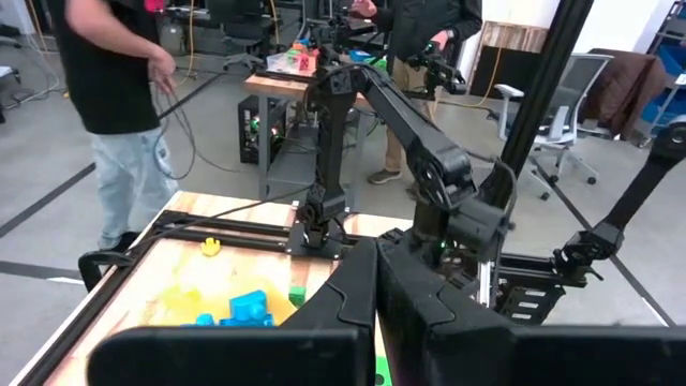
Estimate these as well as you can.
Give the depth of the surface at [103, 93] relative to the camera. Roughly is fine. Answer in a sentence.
The camera's distance to the surface at [103, 93] comes out to 1.2 m.

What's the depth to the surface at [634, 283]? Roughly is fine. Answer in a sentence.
From the viewpoint of this photo, the surface at [634, 283] is 2.1 m away.

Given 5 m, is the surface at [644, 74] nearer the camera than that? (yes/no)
Yes.

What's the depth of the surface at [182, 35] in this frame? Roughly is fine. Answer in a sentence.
Seen from the camera, the surface at [182, 35] lies at a depth of 4.5 m.

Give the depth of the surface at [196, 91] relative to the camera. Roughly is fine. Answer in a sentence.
The distance from the camera to the surface at [196, 91] is 4.1 m.

